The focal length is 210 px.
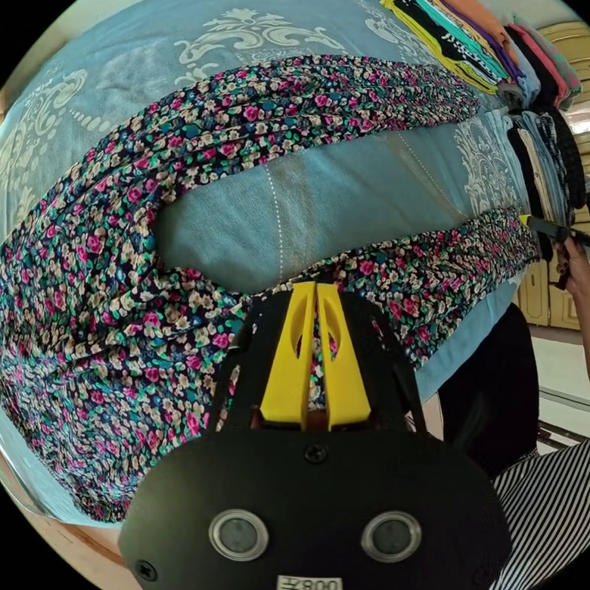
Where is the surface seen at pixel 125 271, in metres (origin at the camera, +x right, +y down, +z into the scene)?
(-0.150, -0.019, 0.155)

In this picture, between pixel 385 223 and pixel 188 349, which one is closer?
pixel 188 349

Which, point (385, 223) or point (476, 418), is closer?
point (385, 223)

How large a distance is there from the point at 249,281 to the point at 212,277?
1.37 inches

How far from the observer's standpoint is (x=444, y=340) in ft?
0.789

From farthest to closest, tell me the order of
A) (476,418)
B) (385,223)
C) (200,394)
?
(476,418), (385,223), (200,394)

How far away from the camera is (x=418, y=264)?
0.226 metres

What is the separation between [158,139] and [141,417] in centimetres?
27.4

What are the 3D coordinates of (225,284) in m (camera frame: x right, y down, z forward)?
(-0.063, -0.010, 0.190)

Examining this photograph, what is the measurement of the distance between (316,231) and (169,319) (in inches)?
6.20

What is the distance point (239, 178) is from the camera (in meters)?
0.184

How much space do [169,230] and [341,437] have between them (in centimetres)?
20.2

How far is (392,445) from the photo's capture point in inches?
1.80

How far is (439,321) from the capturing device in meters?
0.237

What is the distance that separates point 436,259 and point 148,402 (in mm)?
365

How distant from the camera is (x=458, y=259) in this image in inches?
9.32

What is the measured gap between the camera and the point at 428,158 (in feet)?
0.771

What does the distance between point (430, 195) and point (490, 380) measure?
35.5 cm

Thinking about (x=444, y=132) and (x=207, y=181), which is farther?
(x=444, y=132)

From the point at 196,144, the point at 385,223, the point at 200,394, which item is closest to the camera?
the point at 196,144

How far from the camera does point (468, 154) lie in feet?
0.857

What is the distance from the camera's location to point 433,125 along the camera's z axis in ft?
0.736

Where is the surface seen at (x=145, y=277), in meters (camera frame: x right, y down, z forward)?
(-0.128, -0.015, 0.158)
